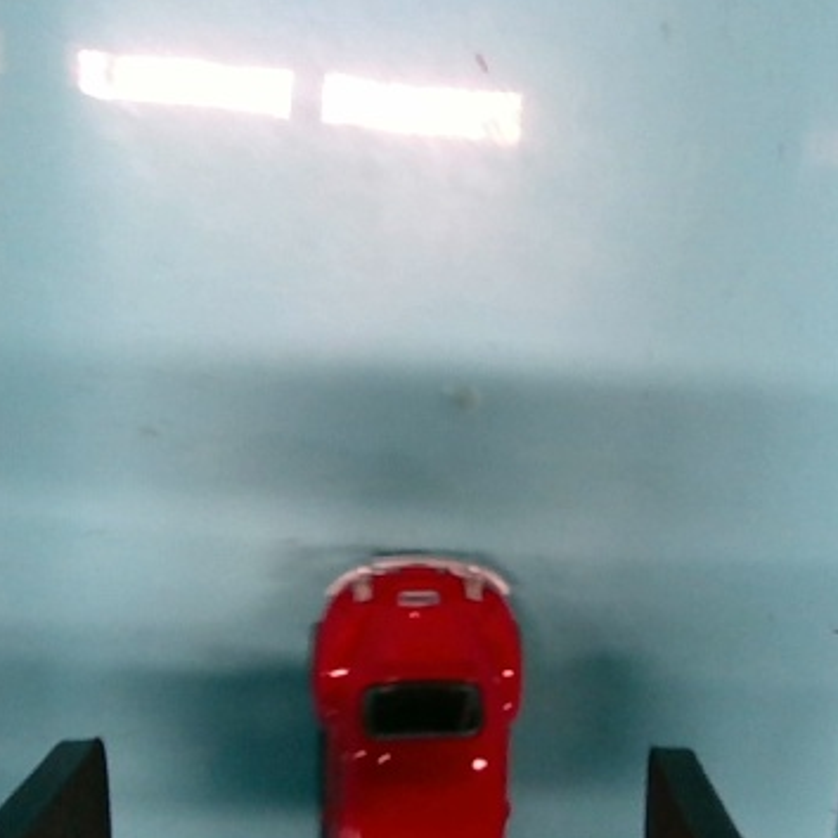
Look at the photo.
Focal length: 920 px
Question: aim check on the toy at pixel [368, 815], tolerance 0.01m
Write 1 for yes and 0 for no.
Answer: 0

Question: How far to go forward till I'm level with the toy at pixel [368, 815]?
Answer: Approximately 0.022m

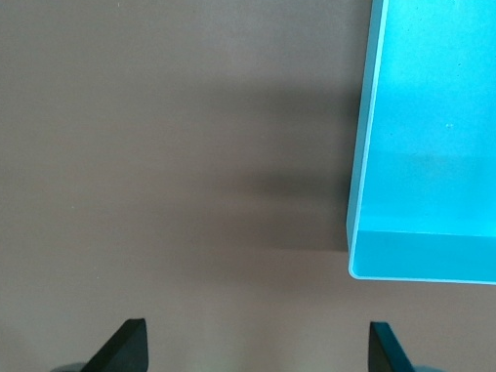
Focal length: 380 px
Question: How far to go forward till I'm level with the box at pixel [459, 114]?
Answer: Approximately 0.308m

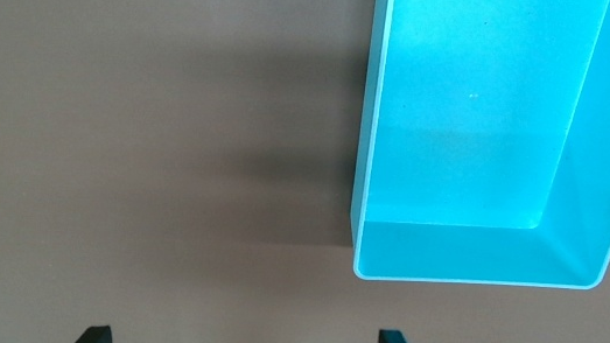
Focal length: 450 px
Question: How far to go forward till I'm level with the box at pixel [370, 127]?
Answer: Approximately 0.238m

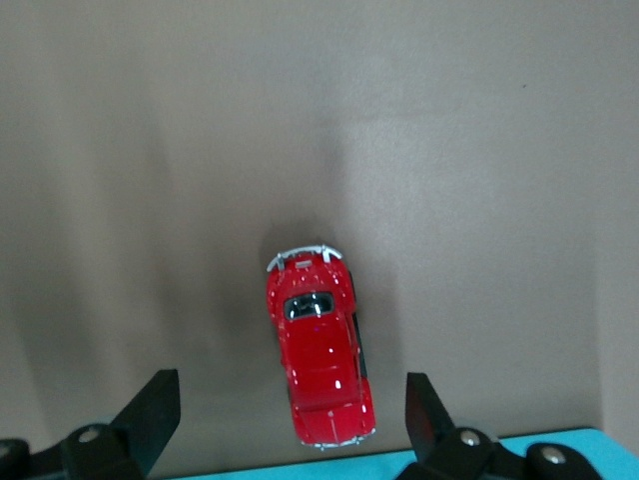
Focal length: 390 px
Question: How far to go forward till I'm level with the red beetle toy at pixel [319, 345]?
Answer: Approximately 0.023m

